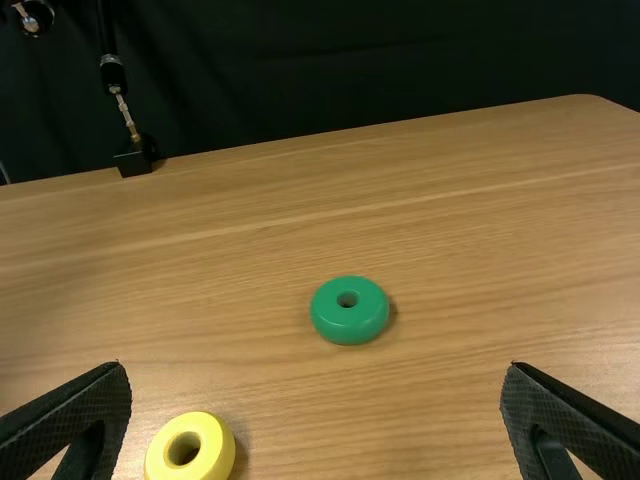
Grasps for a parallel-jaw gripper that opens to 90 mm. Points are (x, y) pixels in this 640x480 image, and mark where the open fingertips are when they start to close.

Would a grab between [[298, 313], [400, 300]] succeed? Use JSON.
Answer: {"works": true}

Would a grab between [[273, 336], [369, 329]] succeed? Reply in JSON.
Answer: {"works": false, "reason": "finger_hits_object"}

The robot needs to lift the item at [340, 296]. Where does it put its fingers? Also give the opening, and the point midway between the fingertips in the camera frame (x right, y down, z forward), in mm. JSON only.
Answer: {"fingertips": [[299, 320], [402, 310]], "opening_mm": 78, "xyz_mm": [28, 56, 292]}

